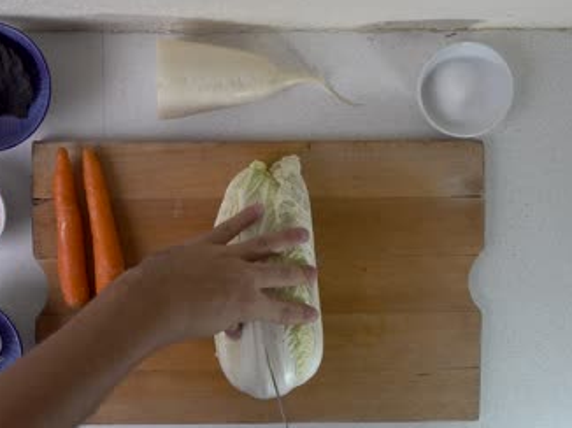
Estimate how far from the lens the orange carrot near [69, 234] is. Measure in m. 1.139 m
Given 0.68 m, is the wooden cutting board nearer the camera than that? no
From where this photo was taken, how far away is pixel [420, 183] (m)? 1.160 m
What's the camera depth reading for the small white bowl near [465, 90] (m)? 1.146 m
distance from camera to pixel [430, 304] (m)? 1.172 m
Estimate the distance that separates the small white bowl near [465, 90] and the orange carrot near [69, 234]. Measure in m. 0.523 m
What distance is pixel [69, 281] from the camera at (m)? 1.141 m
